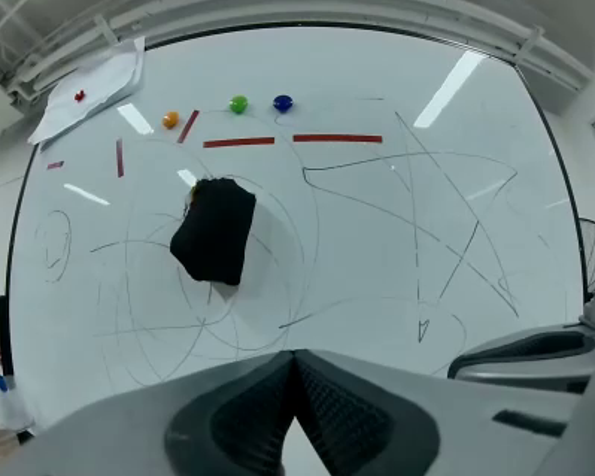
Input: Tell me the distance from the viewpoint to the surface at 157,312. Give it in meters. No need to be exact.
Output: 0.26
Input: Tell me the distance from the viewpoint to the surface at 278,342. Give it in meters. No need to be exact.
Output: 0.25
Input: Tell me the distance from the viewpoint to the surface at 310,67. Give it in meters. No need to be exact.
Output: 0.34
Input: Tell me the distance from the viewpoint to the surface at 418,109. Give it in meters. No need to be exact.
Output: 0.32
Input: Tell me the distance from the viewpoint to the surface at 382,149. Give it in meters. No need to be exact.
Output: 0.30
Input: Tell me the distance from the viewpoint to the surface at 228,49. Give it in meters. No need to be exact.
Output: 0.35
